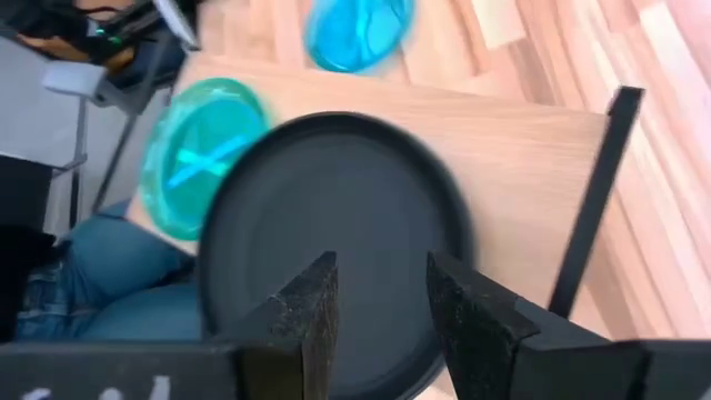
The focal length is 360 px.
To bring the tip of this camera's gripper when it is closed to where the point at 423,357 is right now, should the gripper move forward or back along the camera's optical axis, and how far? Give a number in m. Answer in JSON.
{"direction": "forward", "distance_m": 0.106}

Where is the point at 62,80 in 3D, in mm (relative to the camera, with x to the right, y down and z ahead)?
(-832, -349, 1026)

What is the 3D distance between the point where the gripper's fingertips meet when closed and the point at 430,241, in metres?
0.128

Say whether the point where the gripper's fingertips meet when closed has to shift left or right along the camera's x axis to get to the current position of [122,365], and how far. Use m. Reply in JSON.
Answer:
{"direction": "left", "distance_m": 0.033}

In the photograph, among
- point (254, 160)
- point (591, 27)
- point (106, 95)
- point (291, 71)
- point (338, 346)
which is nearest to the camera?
point (338, 346)

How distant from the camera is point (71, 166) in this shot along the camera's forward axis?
2101mm

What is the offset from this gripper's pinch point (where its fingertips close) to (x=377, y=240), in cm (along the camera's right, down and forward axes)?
(0.6, 0.8, 13.8)

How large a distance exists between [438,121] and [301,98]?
122mm

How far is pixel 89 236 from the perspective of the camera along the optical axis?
0.764 m

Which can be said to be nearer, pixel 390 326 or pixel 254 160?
pixel 390 326

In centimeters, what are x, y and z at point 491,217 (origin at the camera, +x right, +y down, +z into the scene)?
(8.9, 1.0, 23.1)

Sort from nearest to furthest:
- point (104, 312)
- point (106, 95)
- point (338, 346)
point (338, 346), point (104, 312), point (106, 95)

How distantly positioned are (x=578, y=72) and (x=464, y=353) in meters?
0.386

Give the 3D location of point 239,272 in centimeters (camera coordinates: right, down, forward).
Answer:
(-8.7, 5.5, 27.8)

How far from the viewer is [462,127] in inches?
9.84

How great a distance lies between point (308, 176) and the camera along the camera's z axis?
0.905 ft

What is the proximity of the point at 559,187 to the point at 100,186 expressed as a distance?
7.547 feet

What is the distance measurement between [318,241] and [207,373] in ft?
0.758

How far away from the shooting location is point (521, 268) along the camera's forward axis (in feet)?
0.717

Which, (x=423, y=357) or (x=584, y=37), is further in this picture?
(x=584, y=37)

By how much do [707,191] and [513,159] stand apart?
21.2cm

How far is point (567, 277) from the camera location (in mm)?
185

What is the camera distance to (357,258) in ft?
0.825

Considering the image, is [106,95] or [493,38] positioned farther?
[106,95]

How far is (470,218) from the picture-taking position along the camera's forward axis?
0.216 m

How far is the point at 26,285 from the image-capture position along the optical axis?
0.694 meters

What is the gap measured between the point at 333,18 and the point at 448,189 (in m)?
0.380
